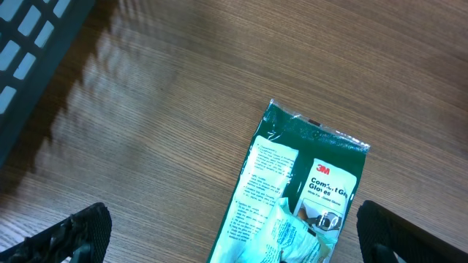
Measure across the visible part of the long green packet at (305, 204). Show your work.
Actual span ≈ 12.9 cm
Opposite edges: (237, 179), (345, 219)
Span in pixels = √((345 − 237)² + (219 − 179)²) = 115 px
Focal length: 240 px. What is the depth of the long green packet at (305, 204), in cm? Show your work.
Distance from the camera = focal length × actual span ÷ span in pixels = 240 × 12.9 ÷ 115 = 26.9 cm
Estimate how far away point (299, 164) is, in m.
0.27
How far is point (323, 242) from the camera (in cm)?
23.8
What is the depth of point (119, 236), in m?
0.25
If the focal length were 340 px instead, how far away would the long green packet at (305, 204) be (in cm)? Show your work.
Distance from the camera = focal length × actual span ÷ span in pixels = 340 × 12.9 ÷ 115 = 38.1 cm
